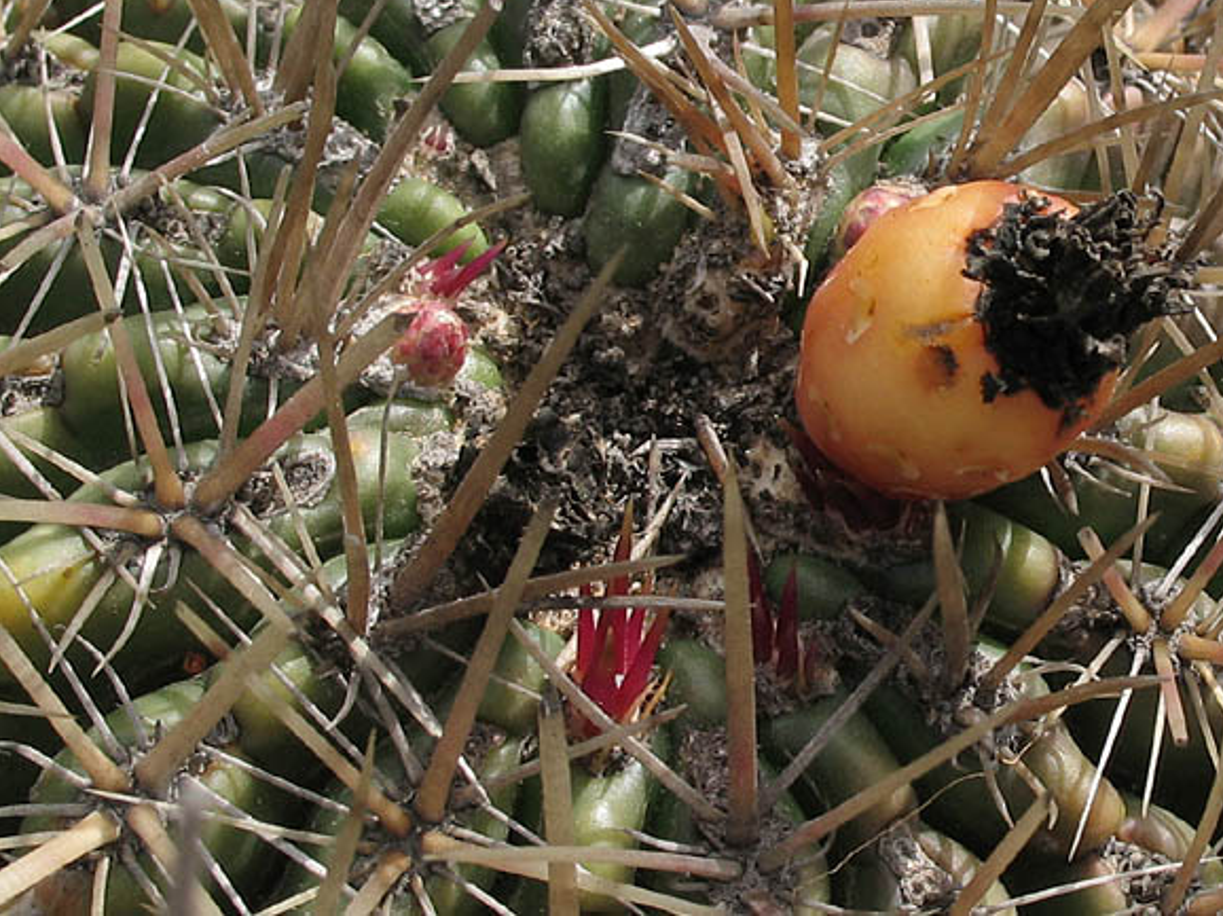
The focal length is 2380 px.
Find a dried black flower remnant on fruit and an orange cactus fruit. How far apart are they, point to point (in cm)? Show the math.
Dried black flower remnant on fruit: pixel (1069, 292), depth ≈ 14.3 cm
Orange cactus fruit: pixel (974, 337), depth ≈ 14.5 cm
Gap in the image plane ≈ 0.6 cm
Depth gap = 14.5 - 14.3 = 0.2 cm
Distance = √(gap in the image plane² + depth gap²) = √(0.6² + 0.2²) = 0.6 cm
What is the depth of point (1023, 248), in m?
0.142
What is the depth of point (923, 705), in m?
0.160
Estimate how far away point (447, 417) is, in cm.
16.8
